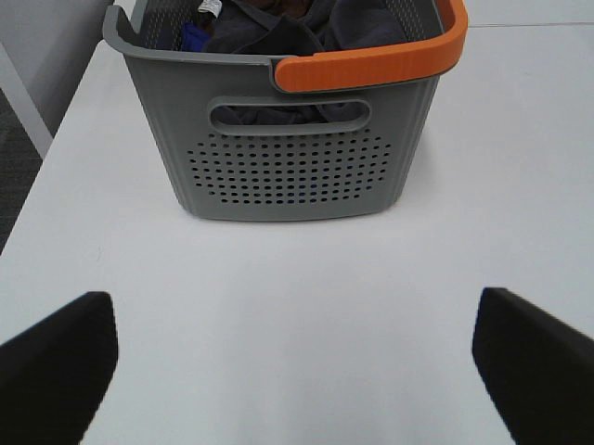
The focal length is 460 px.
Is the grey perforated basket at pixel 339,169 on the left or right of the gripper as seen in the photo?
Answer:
right
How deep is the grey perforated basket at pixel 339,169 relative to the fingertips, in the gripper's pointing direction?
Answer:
I'd say 10.9 in.
